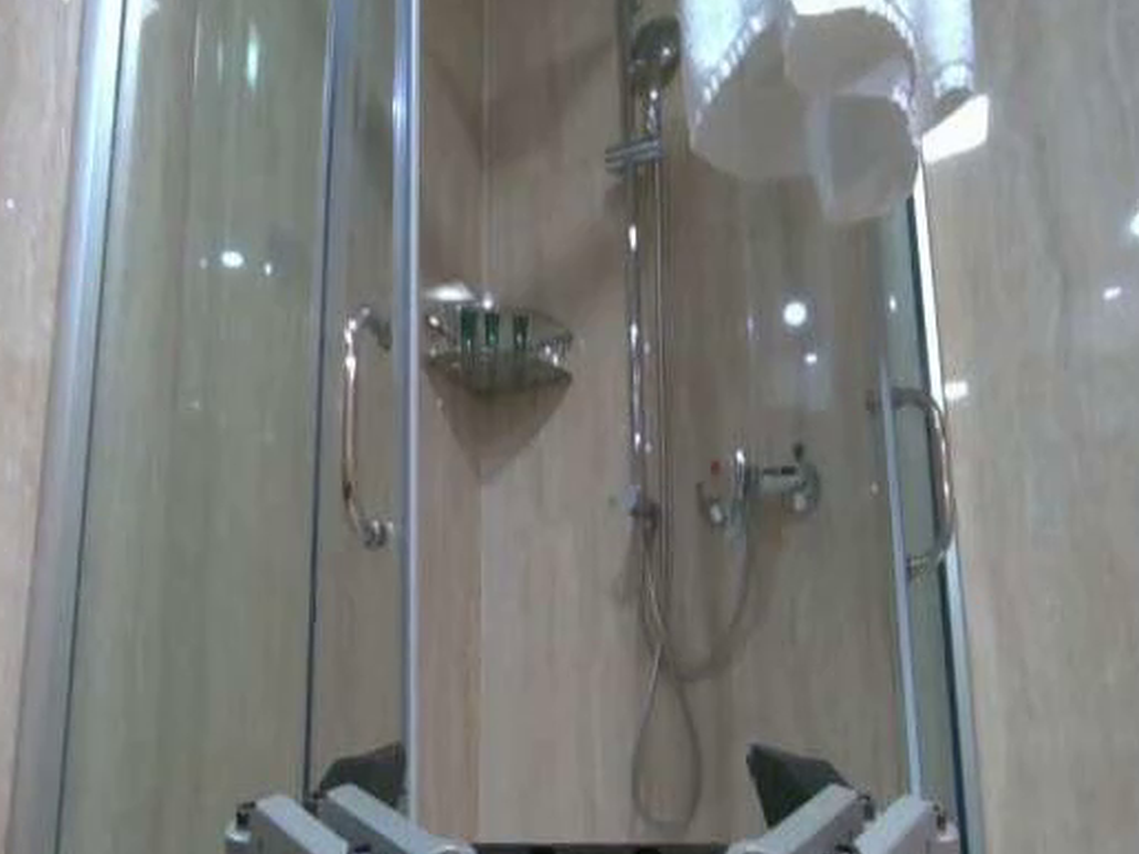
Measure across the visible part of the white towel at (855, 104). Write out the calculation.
True size ≈ 23.1 cm
Edges: (689, 104), (959, 104)
Size in pixels = 959 - 689 = 270 px
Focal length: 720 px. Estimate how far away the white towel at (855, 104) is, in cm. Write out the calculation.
Depth = focal length * true size / size in pixels = 720 * 23.1 / 270 = 61.6 cm
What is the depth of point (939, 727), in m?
0.720
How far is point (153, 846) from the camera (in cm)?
65.2
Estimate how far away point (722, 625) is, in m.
1.258
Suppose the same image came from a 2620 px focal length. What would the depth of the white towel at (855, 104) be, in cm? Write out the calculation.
Depth = focal length * true size / size in pixels = 2620 * 23.1 / 270 = 224.2 cm
